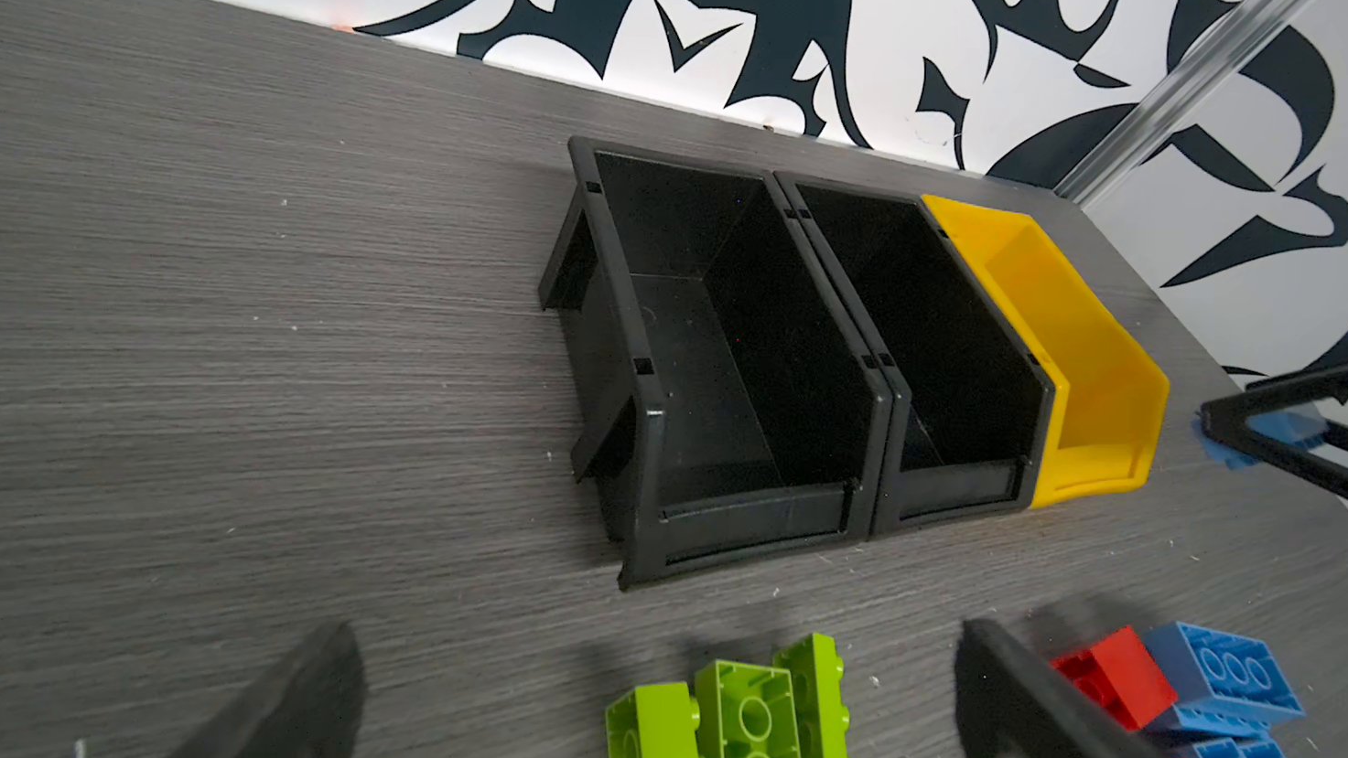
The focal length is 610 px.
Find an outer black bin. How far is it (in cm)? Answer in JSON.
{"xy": [735, 397], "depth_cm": 33.9}
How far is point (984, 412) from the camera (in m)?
0.34
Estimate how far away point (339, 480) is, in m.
0.23
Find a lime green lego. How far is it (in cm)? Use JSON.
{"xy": [741, 694], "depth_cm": 23.3}
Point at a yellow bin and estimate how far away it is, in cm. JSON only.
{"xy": [1107, 412], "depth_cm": 39.5}
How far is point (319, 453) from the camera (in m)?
0.24
